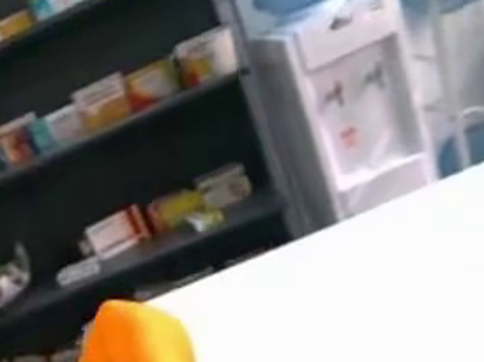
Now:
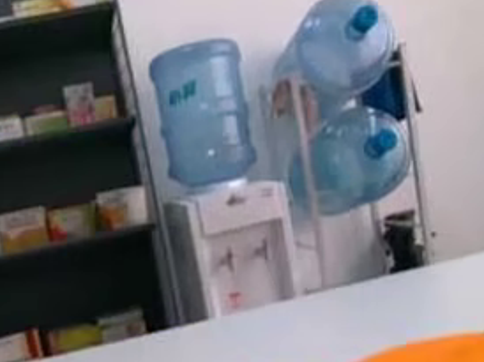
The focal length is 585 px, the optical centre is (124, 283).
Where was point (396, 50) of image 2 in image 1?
out of view
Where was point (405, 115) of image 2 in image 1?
out of view
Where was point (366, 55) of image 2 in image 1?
out of view
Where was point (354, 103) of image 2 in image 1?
out of view
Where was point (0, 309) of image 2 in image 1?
[95, 192]
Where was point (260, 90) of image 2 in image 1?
out of view
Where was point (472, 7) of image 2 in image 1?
out of view
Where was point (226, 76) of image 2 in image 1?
out of view
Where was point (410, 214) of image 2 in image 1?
out of view
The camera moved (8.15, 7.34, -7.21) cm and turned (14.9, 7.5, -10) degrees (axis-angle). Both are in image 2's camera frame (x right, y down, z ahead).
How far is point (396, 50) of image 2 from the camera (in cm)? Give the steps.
Same point in image 1: out of view, so can't triangulate
Depth ~ 164.4 cm
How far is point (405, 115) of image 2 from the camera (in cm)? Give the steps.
Same point in image 1: out of view, so can't triangulate
Depth ~ 167.1 cm
